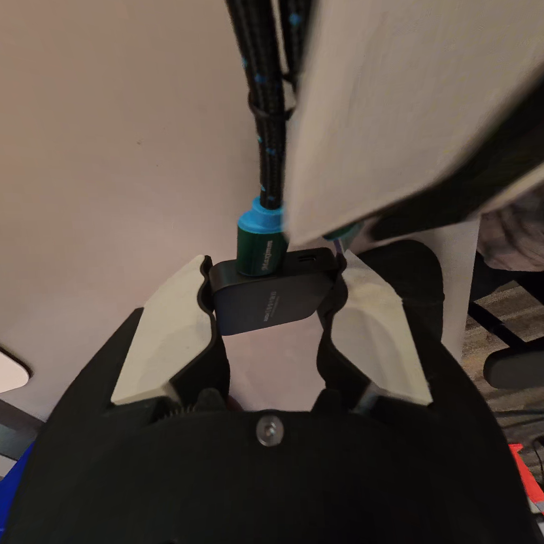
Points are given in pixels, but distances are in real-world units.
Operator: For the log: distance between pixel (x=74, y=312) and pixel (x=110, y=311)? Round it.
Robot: 0.03 meters
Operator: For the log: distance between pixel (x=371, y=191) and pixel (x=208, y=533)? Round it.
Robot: 0.06 meters
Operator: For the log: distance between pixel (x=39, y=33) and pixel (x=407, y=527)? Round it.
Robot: 0.25 meters
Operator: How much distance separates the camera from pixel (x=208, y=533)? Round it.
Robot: 0.04 meters
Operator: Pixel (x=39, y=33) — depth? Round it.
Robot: 0.13 meters
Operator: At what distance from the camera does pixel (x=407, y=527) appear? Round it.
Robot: 0.04 meters
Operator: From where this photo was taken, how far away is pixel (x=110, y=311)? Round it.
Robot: 0.23 meters
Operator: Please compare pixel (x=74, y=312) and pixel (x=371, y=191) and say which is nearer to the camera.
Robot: pixel (x=371, y=191)
